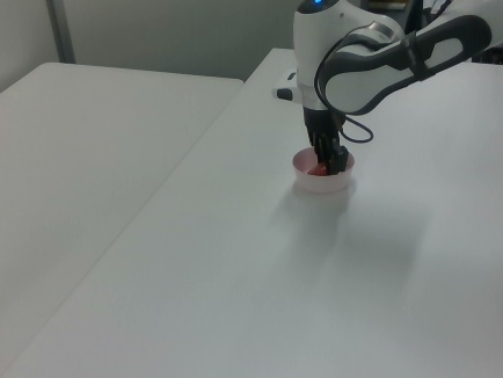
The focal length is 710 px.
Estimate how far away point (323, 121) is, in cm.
122.5
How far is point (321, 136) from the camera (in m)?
1.274
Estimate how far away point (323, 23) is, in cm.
108.8
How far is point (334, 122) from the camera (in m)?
1.229
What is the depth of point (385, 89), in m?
1.027
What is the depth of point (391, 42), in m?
1.075
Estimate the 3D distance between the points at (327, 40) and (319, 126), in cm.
17.4
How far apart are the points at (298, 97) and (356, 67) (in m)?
0.199
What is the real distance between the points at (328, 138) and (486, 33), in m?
0.370
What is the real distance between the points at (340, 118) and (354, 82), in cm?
20.4
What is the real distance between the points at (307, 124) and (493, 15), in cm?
39.7
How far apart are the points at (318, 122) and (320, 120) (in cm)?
0.8
